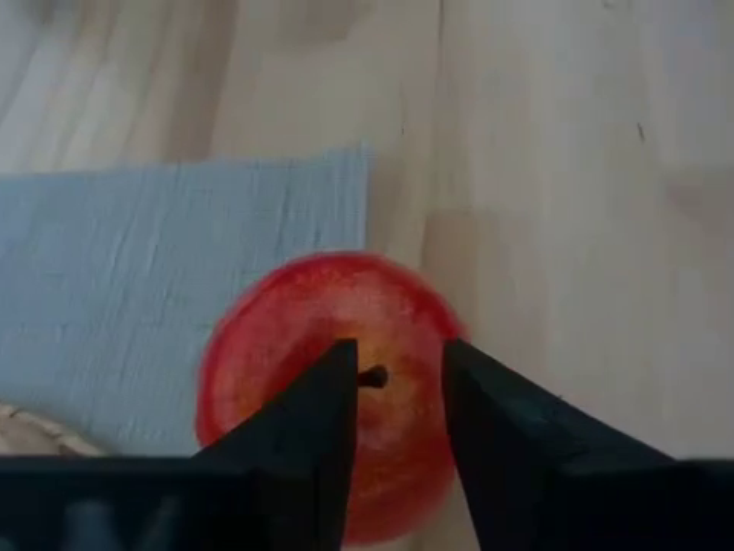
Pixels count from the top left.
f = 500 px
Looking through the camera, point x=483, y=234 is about 0.203 metres away.
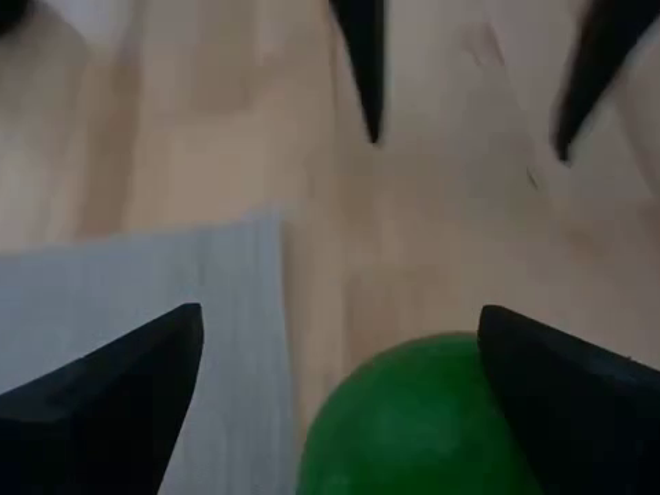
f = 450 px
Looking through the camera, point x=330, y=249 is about 0.201 metres away.
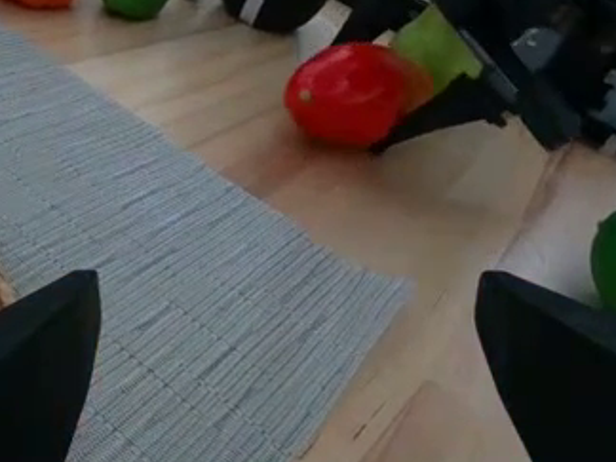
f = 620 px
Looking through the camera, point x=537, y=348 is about 0.093 metres away.
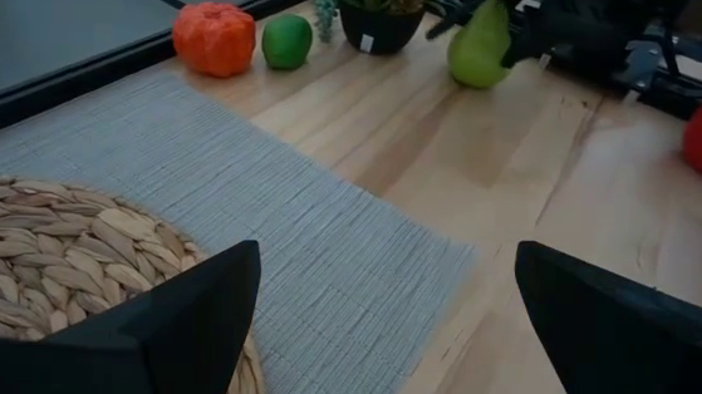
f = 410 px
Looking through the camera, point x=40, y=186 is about 0.281 metres away.
